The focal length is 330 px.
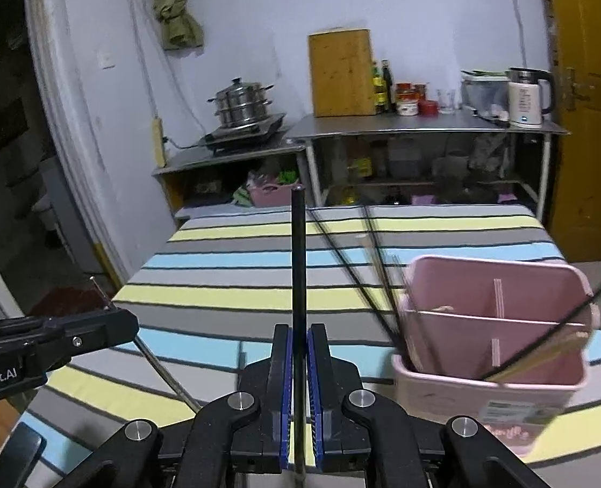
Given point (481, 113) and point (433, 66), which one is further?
point (433, 66)

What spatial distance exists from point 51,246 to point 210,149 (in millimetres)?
2529

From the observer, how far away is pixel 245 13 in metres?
1.382

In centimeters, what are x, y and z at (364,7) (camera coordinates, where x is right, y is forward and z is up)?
(30.7, 126.2, 112.7)

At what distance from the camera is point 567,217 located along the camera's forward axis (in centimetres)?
118.4

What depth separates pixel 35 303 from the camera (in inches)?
73.79

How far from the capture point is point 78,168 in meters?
1.117

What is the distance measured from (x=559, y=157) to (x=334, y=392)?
1563 mm

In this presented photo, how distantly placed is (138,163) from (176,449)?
58.66 inches

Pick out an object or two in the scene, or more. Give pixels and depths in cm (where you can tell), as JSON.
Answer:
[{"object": "black chopstick", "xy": [298, 257]}, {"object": "holder", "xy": [492, 322], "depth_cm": 20.0}]

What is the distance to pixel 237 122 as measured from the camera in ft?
4.531

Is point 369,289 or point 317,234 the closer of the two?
point 369,289

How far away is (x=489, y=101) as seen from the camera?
1.177 meters

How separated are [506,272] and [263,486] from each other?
0.271m

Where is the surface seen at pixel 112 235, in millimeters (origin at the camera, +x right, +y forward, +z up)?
(-812, 1266, 40)

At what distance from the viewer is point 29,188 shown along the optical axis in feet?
8.219

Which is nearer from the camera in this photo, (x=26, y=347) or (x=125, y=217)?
(x=26, y=347)

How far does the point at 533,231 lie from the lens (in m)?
0.477
